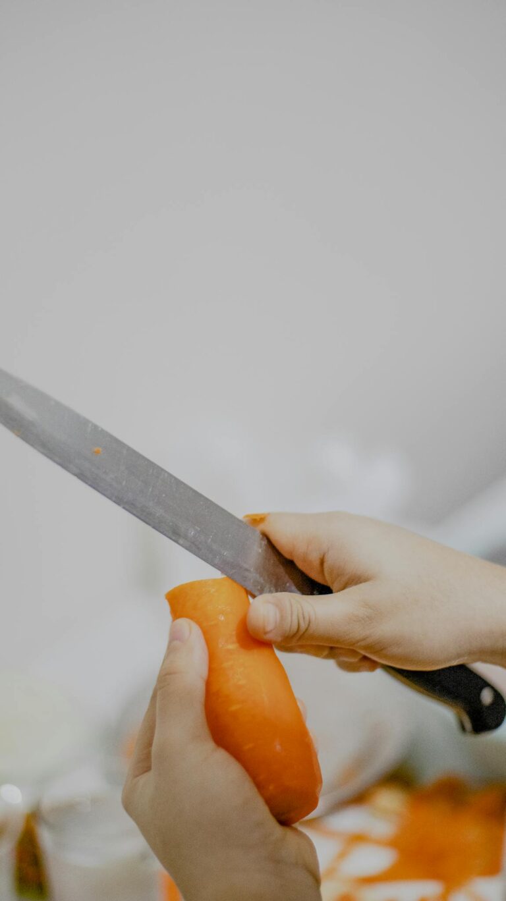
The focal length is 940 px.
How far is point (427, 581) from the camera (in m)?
0.520
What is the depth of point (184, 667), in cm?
43.5
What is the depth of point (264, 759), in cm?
42.8
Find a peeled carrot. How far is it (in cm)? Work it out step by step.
Pixel: (251, 699)
Edges: (200, 580), (303, 817)
Span in pixels = √((303 - 200)² + (817 - 580)²) = 258 px
Actual span ≈ 12.0 cm
Depth = focal length · actual span / span in pixels = 940 · 12.0 / 258 = 43.7 cm
